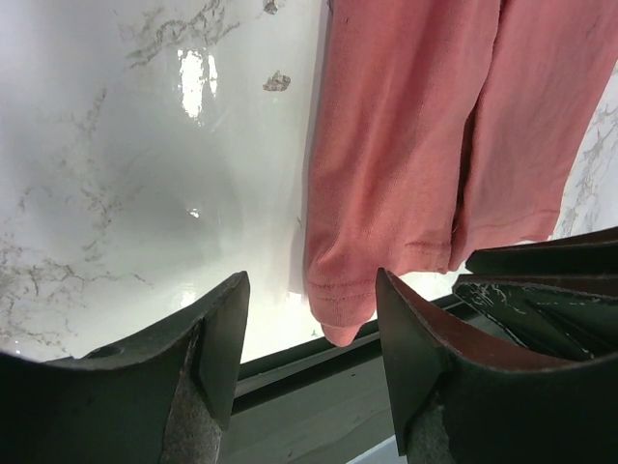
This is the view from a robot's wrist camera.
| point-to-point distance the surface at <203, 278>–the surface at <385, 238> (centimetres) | 8.7 |
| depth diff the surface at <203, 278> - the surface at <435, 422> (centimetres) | 8.4 |
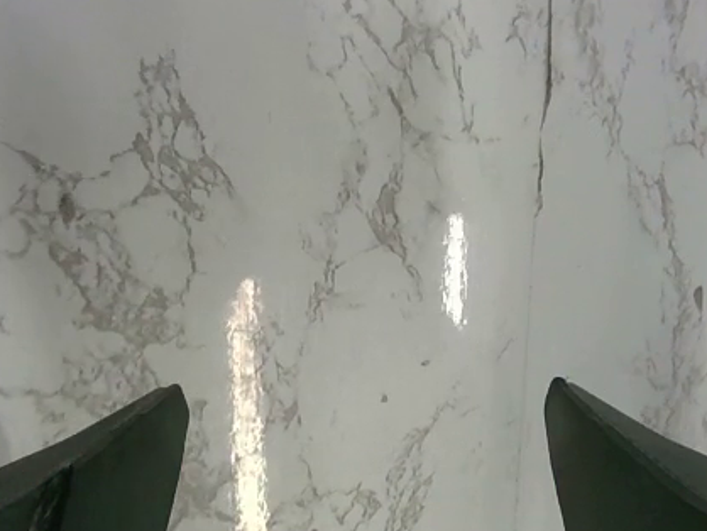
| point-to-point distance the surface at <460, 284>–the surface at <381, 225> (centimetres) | 4.5 |
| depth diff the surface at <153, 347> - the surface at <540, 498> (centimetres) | -8.9 |
